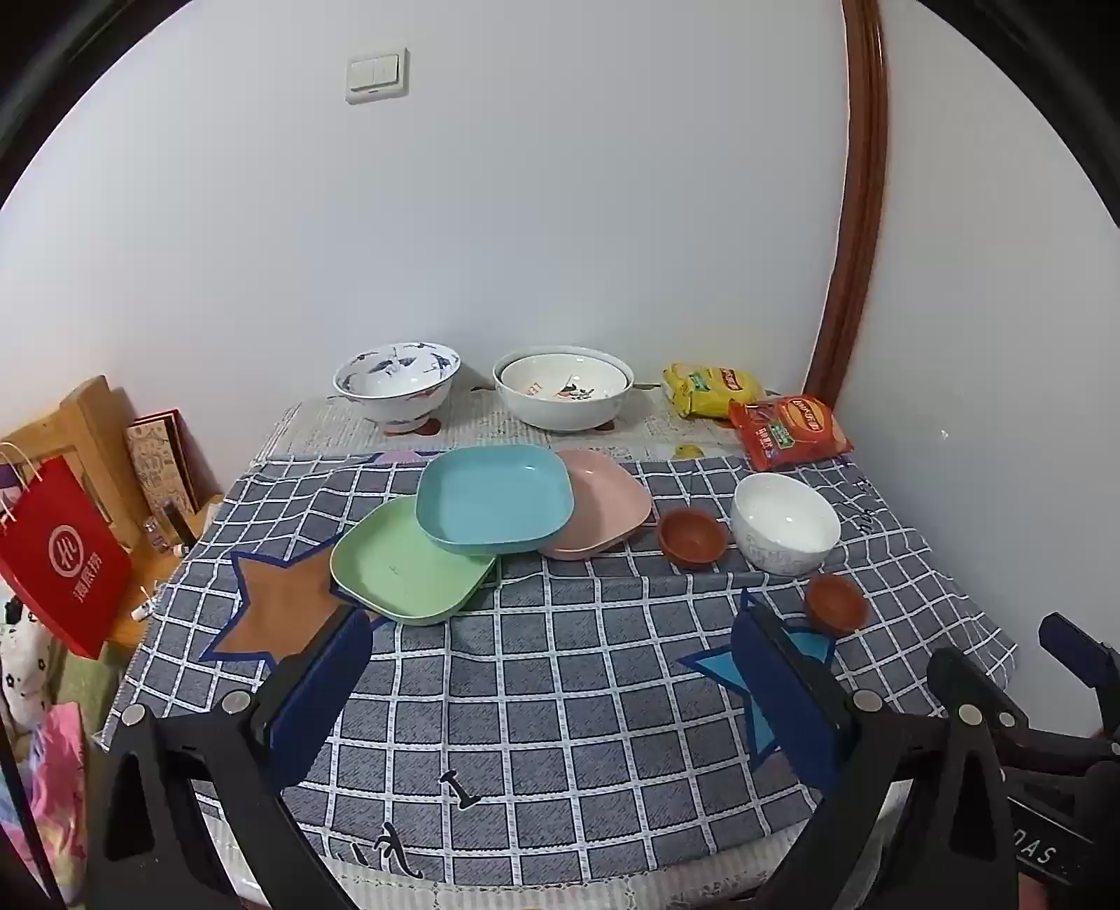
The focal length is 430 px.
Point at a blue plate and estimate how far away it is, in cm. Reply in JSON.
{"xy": [484, 497], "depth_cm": 42.7}
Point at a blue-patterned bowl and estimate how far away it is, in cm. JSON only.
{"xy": [402, 380], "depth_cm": 62.7}
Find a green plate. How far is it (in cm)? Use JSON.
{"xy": [386, 563], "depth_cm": 38.7}
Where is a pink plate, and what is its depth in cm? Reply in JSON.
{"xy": [612, 503], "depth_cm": 46.7}
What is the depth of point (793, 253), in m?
0.603
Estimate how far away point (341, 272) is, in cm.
54.5
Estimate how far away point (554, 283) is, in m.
0.612
